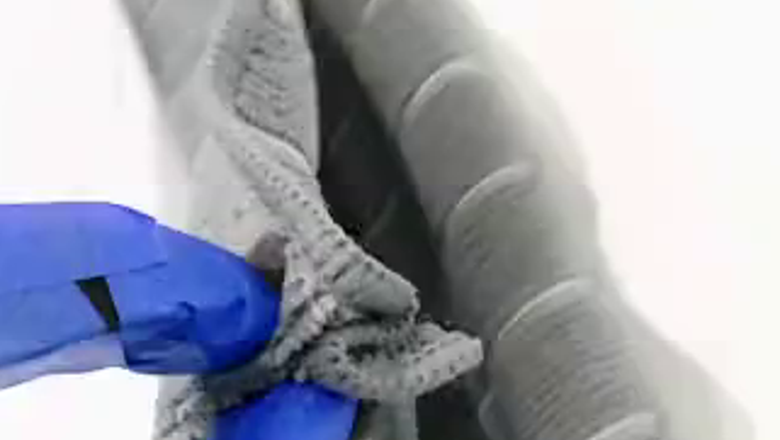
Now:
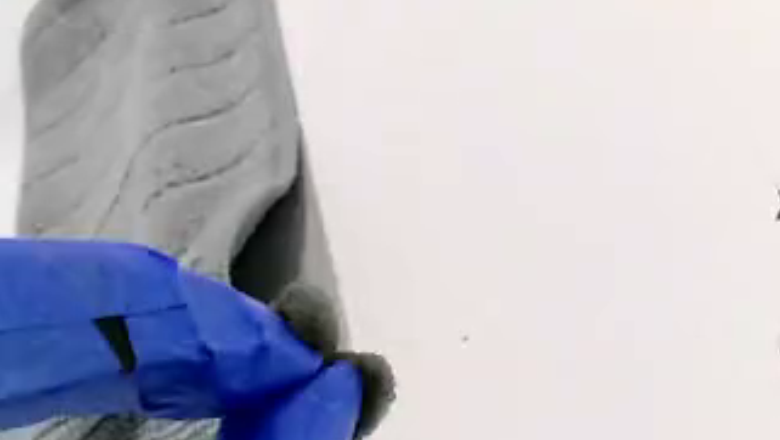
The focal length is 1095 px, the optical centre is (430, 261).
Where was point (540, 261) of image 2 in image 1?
out of view
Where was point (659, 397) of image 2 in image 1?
out of view
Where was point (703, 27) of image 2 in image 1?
out of view
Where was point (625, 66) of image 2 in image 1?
out of view
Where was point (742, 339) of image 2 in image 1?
out of view
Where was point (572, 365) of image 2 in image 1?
out of view
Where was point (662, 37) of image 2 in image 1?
out of view
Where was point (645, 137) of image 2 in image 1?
out of view
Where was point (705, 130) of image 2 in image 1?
out of view
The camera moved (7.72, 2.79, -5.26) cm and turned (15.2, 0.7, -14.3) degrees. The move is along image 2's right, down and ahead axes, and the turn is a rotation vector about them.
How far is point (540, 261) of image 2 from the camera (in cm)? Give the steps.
Match in image 1: out of view, so can't triangulate
Depth by eye ~ 17.3 cm
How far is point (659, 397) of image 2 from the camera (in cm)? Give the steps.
Match in image 1: out of view, so can't triangulate
Depth by eye ~ 14.4 cm
